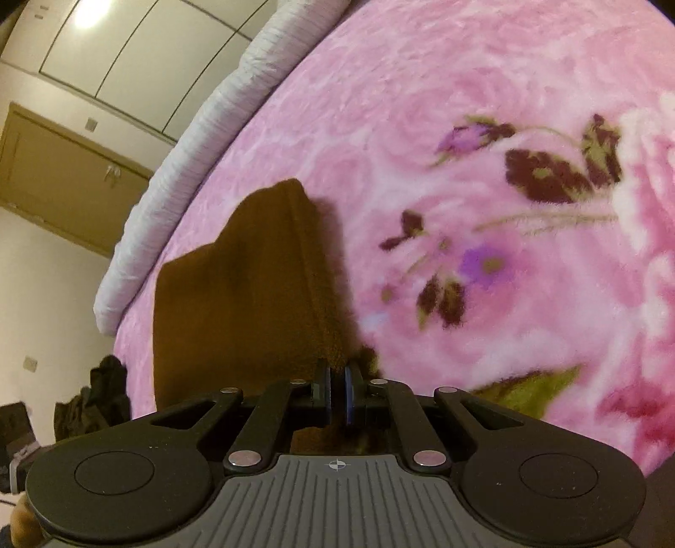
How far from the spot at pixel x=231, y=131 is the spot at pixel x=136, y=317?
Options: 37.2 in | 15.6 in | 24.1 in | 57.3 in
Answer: 24.1 in
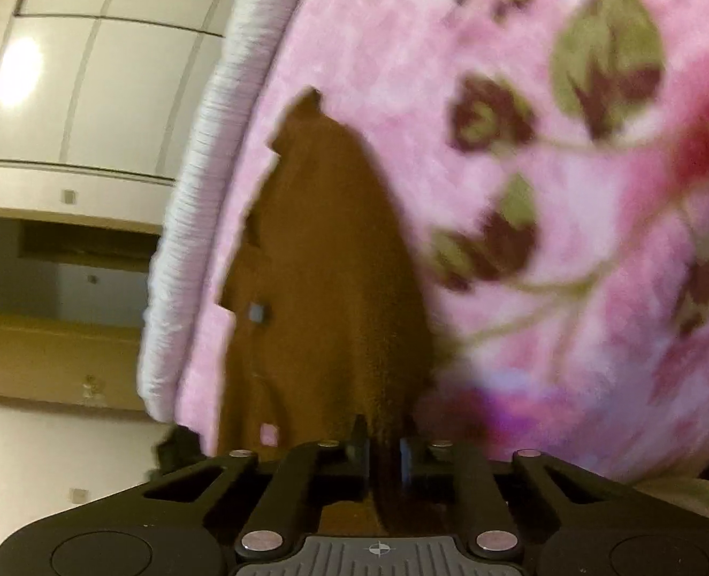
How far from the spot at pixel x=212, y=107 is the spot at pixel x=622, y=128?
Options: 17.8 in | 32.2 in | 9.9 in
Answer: 32.2 in
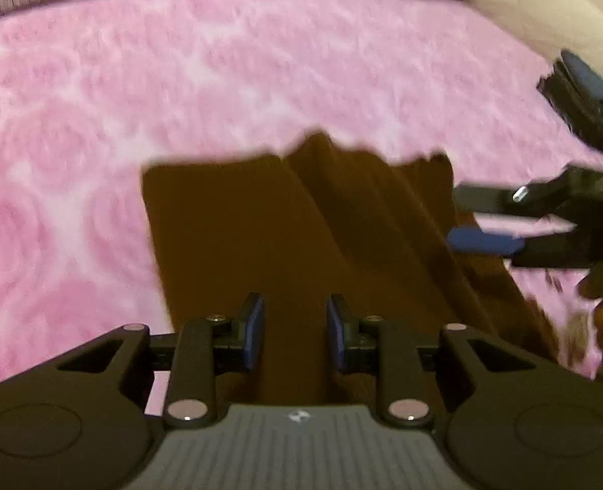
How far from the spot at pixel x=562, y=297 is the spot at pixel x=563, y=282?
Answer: 0.8 in
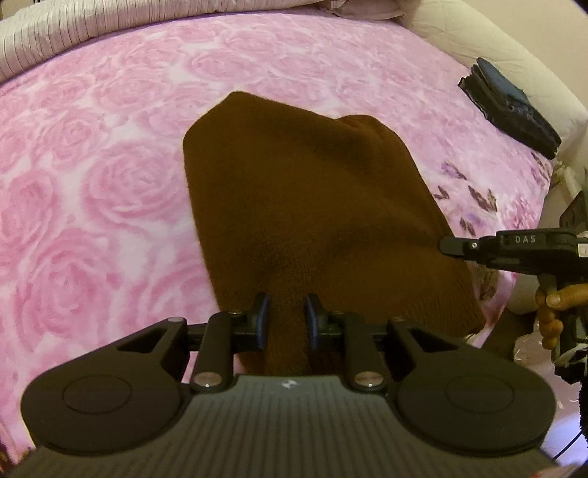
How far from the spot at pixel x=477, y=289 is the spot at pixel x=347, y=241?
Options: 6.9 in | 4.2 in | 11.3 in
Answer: 6.9 in
